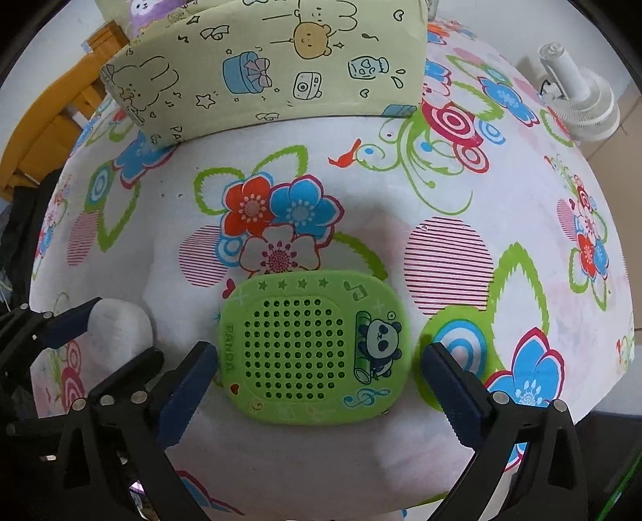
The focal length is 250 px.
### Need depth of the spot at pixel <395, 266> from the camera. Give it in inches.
4.8 inches

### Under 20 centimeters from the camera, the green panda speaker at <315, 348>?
Yes

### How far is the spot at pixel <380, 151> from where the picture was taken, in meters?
0.139 meters

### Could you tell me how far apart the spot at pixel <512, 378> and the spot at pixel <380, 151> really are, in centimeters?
16.1 centimeters

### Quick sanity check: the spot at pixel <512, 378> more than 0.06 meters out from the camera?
Yes

